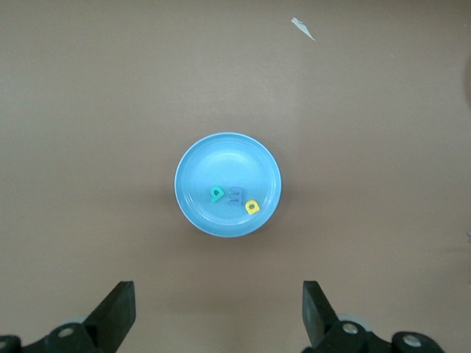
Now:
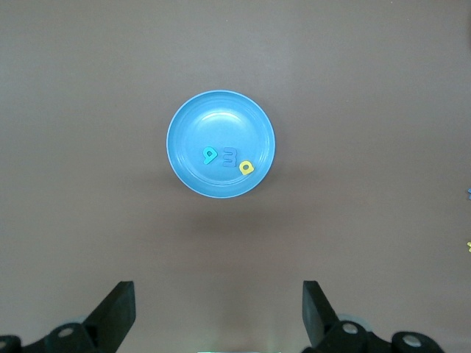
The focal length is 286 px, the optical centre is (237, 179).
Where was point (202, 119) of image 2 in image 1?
[210, 159]
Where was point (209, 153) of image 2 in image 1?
[216, 192]
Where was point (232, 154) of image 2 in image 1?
[239, 193]
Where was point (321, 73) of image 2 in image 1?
[326, 118]
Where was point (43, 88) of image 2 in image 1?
[57, 125]
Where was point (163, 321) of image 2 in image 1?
out of view
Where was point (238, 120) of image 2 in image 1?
[246, 161]
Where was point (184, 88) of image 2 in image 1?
[194, 129]
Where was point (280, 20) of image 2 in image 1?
[288, 69]
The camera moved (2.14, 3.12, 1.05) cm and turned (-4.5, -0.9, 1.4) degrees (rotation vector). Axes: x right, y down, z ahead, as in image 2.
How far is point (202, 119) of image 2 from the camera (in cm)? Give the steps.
In image 1: (210, 159)
Lens distortion: small
Corrected for the turn = (210, 159) rotated by (4.5, 0.9, -1.4) degrees = (214, 137)
Disparity in y = 137 - 119 = 18 px
Pixels from centre = 137 - 179 = -42 px
Depth = (focal length * move down - pixels from centre * move ahead) / disparity = (286 * 3.12 - (-42) * 1.05) / 18 = (892.32 - (-44.1)) / 18 = 936.42 / 18 = 52.0 cm
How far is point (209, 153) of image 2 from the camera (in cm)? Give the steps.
In image 1: (216, 192)
Lens distortion: small
Corrected for the turn = (216, 192) rotated by (4.5, 0.9, -1.4) degrees = (221, 170)
Disparity in y = 170 - 153 = 17 px
Pixels from centre = 170 - 179 = -9 px
Depth = (focal length * move down - pixels from centre * move ahead) / disparity = (286 * 3.12 - (-9) * 1.05) / 17 = (892.32 - (-9.45)) / 17 = 901.77 / 17 = 53.0 cm
